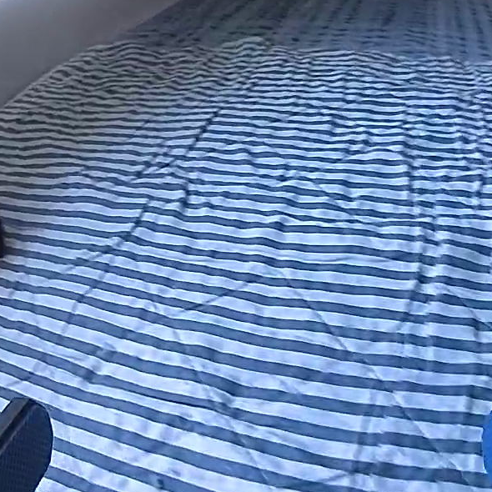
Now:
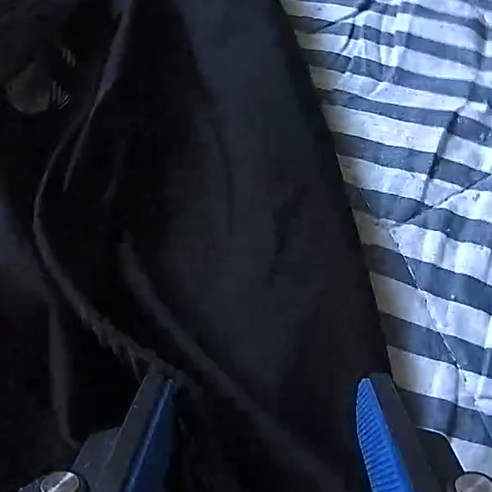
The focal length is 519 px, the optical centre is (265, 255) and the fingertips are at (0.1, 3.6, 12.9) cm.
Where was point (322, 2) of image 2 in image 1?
[377, 317]
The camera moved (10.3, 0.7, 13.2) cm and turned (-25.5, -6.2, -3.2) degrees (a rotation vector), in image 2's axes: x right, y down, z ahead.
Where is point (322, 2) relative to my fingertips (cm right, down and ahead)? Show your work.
Same point in image 1: (377, 317)
Lens distortion: large, but it has little effect on this depth
Without the rotation = (377, 317) rotated by (25.5, 6.2, 3.2) degrees = (448, 86)
Parallax in x = 448 - 322 = 126 px
Pixels from centre = 448 - 265 = 183 px
Depth = (focal length · move right - pixels from centre · move ahead) / parallax = (519 · 10.3 - 183 · 13.2) / 126 = (5345.7 - 2415.6) / 126 = 2930.1 / 126 = 23.3 cm
Right of the camera ≈ 2.8 cm
Down from the camera ≈ -12.5 cm
Offset = (right, down, depth) - fingertips = (2.8, -12.5, 23.3) - (0.1, 3.6, 12.9) = (2.7, -16.1, 10.4) cm
Between the fingers? no
